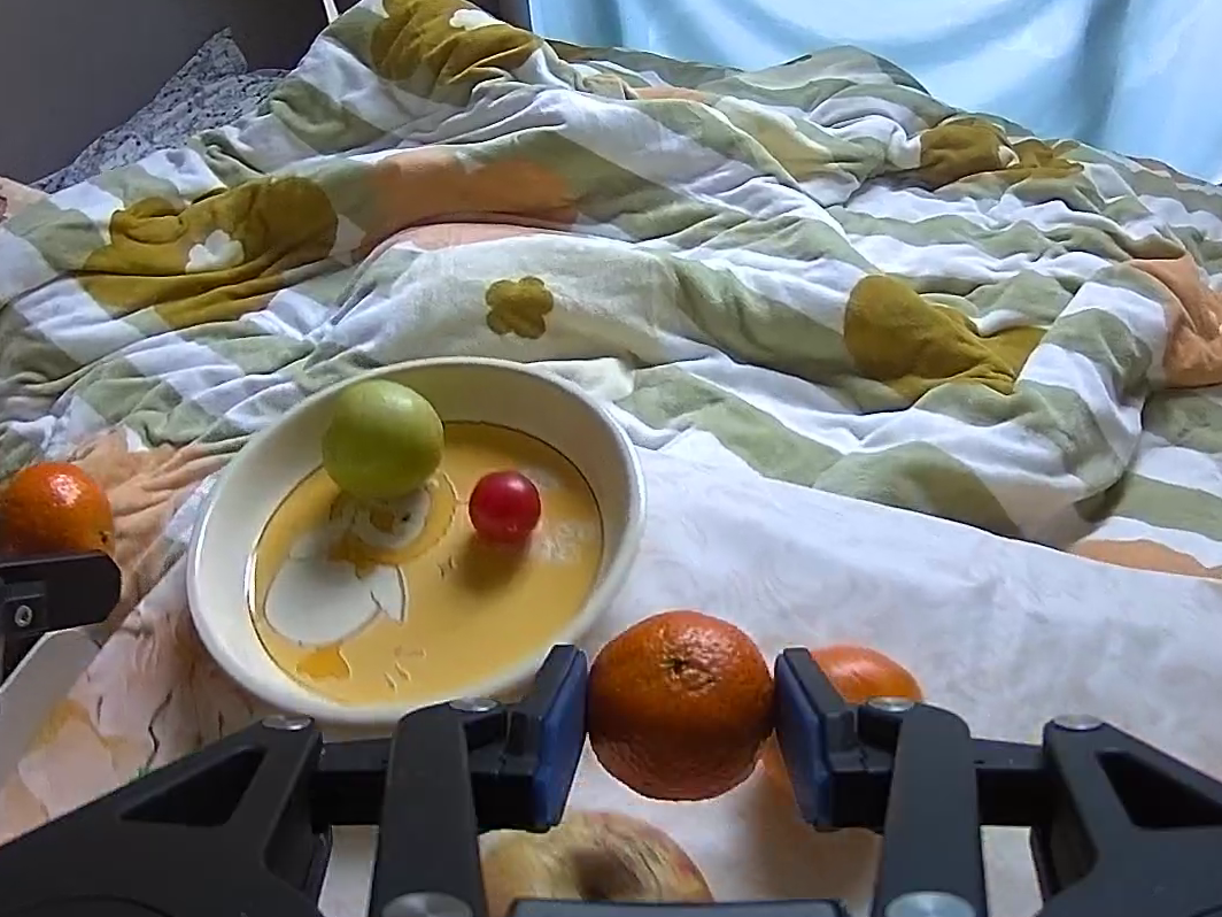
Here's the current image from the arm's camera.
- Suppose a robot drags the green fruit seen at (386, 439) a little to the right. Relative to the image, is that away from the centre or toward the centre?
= toward the centre
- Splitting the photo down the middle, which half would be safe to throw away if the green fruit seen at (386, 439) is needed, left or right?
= right
